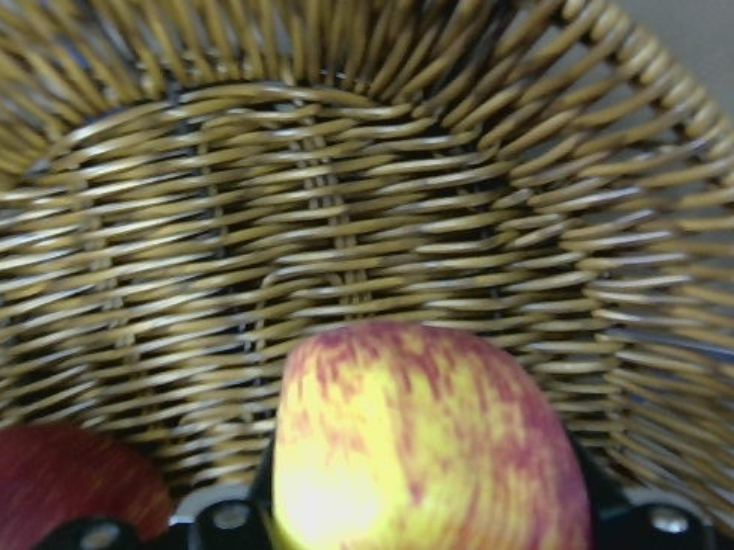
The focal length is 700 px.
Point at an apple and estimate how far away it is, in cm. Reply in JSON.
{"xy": [427, 466], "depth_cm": 10.7}
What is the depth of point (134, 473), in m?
0.185
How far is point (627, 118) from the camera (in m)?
0.163
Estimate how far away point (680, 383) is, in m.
0.184
